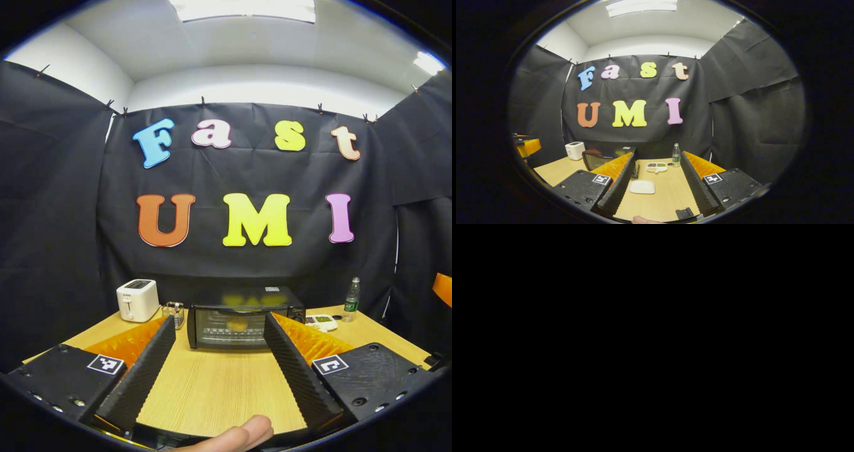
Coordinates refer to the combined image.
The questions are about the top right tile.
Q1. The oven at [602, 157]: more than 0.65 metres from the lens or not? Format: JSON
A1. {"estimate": false}

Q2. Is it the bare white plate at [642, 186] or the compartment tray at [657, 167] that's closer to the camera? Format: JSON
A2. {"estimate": "bare white plate"}

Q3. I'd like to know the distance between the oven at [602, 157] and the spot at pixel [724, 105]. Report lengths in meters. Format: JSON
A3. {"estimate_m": 1.072}

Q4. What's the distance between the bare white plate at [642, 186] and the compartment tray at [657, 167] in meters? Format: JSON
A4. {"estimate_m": 0.261}

